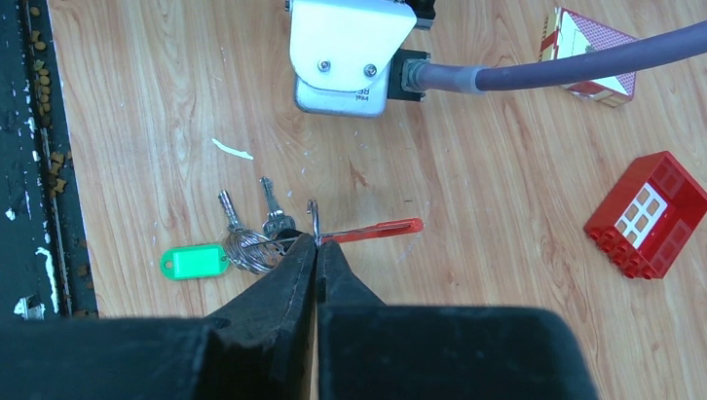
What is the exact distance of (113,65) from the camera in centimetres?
30.0

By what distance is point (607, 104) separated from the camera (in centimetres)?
41.4

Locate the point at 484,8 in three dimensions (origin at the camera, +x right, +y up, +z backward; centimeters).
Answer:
(12.2, 18.0, -39.3)

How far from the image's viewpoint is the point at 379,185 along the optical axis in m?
0.342

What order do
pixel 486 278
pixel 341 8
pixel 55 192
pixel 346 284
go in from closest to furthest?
1. pixel 346 284
2. pixel 341 8
3. pixel 55 192
4. pixel 486 278

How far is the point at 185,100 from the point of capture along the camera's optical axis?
31.1 centimetres

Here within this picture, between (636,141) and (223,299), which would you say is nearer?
(223,299)

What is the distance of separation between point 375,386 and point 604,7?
1.700ft

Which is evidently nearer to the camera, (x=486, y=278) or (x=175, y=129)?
(x=175, y=129)

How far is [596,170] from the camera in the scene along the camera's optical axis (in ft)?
1.313

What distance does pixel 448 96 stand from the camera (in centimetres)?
37.0

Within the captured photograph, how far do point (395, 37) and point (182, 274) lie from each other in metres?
0.216

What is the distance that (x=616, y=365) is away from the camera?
0.377 m

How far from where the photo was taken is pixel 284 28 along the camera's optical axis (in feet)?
1.112

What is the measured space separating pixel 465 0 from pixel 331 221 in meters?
0.243

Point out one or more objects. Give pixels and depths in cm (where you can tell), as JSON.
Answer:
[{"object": "green-tagged key", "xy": [194, 260], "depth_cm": 29.1}, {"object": "keyring", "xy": [251, 251]}]

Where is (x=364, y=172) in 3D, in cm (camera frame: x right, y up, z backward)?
(0.9, 2.2, -34.0)

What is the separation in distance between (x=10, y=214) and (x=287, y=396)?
30.5 cm
